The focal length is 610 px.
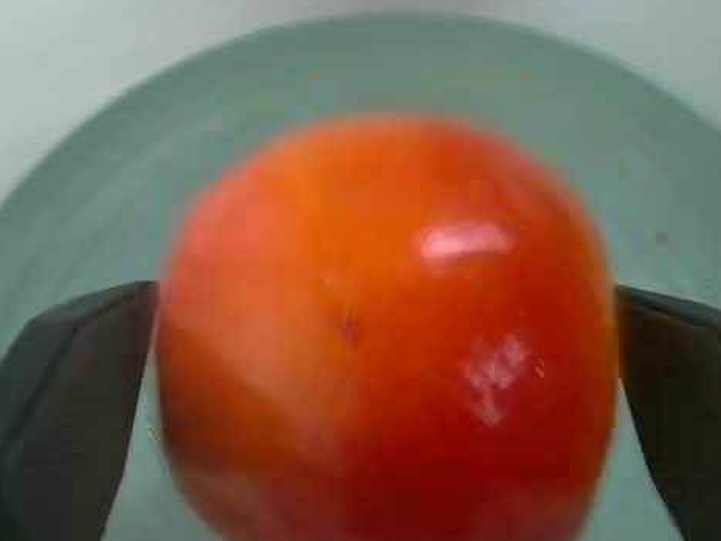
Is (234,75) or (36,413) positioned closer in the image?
(36,413)

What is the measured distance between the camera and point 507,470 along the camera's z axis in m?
0.075

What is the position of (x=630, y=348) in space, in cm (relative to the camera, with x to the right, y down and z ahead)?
(3.9, 1.1, 9.2)

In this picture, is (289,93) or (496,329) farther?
(289,93)

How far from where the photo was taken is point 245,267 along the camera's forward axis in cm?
8.1

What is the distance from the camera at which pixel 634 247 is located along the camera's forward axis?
151 millimetres

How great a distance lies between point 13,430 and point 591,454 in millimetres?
70

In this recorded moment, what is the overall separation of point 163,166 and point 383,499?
12.5 centimetres

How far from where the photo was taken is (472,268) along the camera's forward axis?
7.7 cm

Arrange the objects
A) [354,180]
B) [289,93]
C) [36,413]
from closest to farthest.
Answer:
[36,413] < [354,180] < [289,93]

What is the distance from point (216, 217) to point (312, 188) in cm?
1.6

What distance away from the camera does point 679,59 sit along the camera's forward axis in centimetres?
17.4

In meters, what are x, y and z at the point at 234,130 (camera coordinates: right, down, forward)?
(-0.036, -0.040, 0.173)

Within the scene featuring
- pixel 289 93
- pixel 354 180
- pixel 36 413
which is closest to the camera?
pixel 36 413

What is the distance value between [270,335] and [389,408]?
0.056ft

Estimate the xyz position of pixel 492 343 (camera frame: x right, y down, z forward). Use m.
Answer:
(0.016, 0.009, 0.075)

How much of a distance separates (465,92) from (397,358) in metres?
0.121

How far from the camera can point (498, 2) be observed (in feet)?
0.639

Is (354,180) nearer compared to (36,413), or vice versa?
(36,413)

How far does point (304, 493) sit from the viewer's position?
2.94 inches

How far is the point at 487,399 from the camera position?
0.074 metres

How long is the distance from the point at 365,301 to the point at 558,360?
26mm

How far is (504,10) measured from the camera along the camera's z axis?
0.632ft
